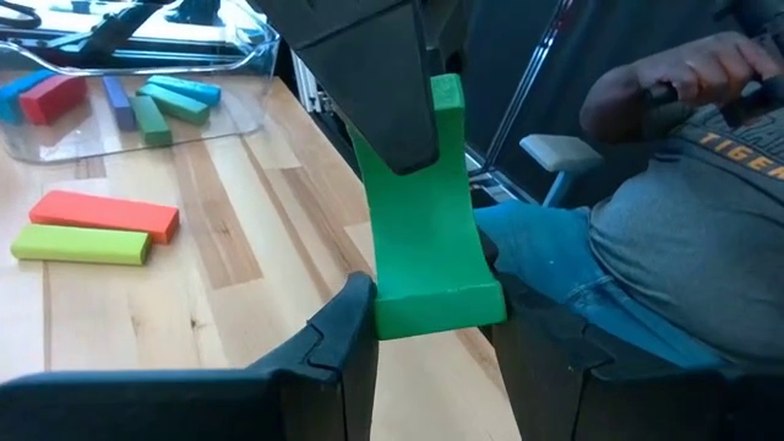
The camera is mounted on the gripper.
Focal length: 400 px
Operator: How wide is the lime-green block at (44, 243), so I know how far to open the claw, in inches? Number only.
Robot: 0.9
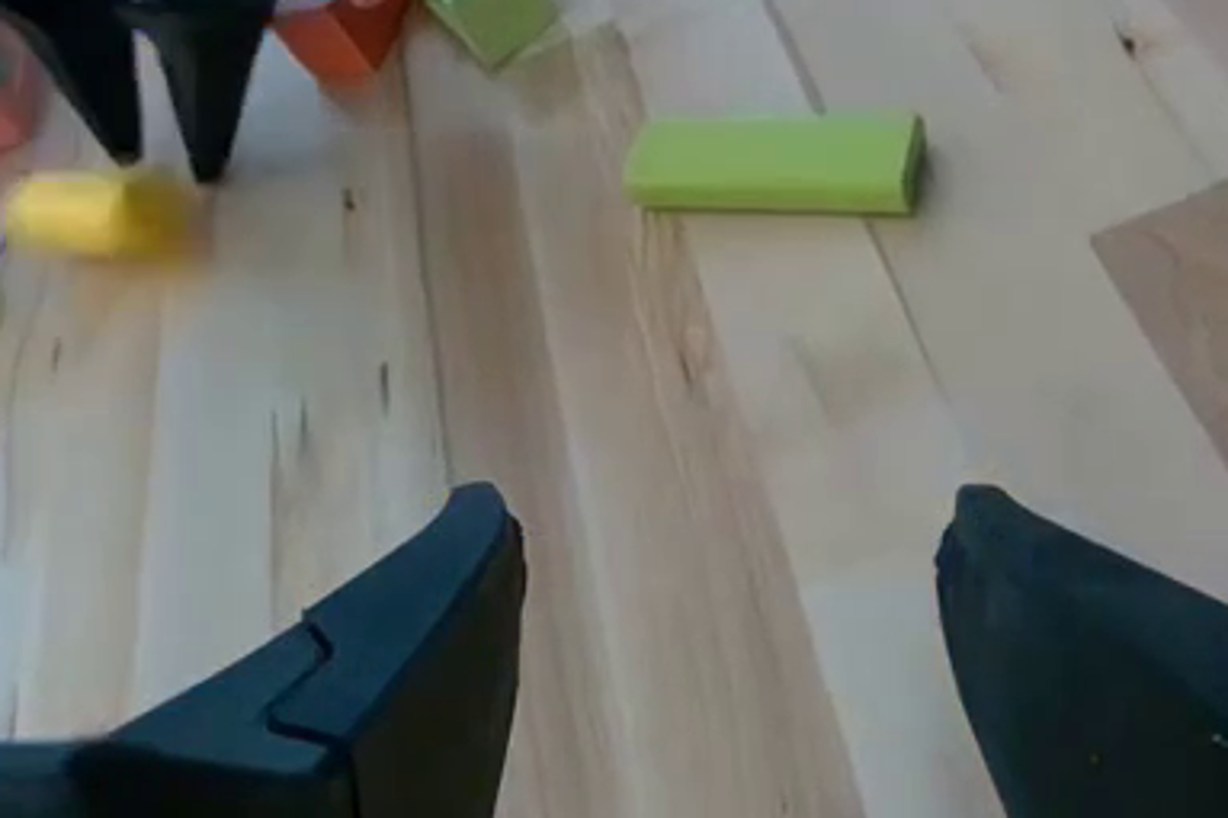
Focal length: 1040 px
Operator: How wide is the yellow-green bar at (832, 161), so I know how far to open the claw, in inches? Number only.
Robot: 0.9
